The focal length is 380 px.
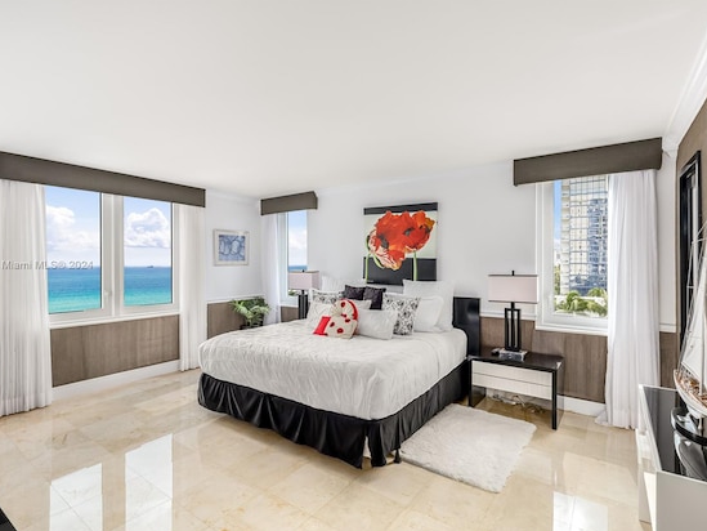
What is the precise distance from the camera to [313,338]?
3641mm

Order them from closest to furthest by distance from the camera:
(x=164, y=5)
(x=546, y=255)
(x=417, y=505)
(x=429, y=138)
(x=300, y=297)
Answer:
(x=164, y=5)
(x=417, y=505)
(x=429, y=138)
(x=546, y=255)
(x=300, y=297)

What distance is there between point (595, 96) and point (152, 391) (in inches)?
191

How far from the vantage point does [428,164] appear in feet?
13.6

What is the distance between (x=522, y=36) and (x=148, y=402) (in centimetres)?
433

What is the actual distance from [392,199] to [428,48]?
305 centimetres

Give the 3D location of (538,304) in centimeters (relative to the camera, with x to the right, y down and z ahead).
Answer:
(186, 39, 394)

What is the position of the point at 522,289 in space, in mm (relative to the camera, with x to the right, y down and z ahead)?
(1554, 219, 3610)

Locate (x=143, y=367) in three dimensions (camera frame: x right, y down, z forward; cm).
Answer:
(-261, 127, 467)

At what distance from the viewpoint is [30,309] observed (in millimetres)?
3657

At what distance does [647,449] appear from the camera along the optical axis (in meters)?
2.14

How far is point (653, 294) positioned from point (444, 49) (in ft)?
9.31

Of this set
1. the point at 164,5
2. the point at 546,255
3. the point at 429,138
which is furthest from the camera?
the point at 546,255

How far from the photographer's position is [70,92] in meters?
2.27

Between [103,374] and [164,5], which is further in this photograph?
[103,374]

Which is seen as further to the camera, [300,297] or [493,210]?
[300,297]

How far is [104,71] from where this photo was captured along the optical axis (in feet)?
6.69

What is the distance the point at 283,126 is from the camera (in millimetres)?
2953

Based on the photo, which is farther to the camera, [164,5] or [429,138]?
[429,138]

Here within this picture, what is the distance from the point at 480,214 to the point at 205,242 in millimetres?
3689

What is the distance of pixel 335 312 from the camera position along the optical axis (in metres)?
3.94

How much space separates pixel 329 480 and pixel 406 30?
2.66 metres

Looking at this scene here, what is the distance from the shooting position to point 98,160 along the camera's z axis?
3.76m
